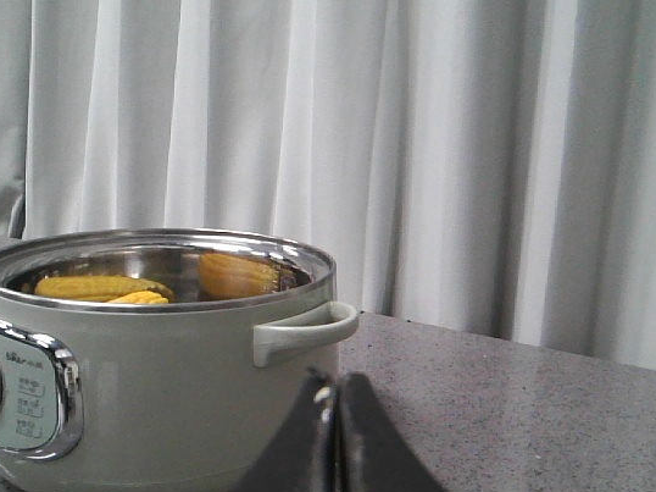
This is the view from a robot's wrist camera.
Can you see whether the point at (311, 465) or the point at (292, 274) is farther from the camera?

point at (292, 274)

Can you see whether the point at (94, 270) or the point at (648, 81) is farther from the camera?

point at (648, 81)

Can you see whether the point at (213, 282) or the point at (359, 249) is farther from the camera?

point at (359, 249)

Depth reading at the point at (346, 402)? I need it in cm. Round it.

10

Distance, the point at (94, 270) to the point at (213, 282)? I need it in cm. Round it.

10

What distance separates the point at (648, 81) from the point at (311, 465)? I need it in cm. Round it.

69

